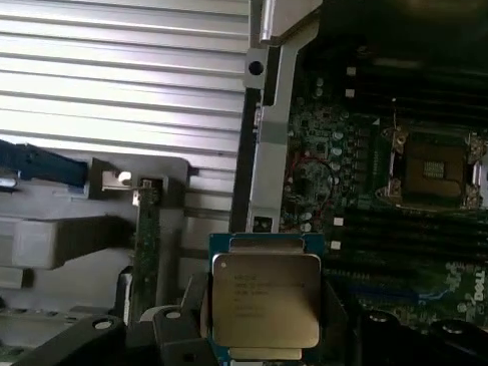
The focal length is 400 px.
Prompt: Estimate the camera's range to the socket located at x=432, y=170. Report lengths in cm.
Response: 36.1 cm.

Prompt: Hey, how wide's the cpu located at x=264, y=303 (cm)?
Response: 3.9 cm.

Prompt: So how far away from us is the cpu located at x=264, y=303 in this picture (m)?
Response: 0.140 m.

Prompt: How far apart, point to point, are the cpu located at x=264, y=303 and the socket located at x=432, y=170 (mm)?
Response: 283 mm.

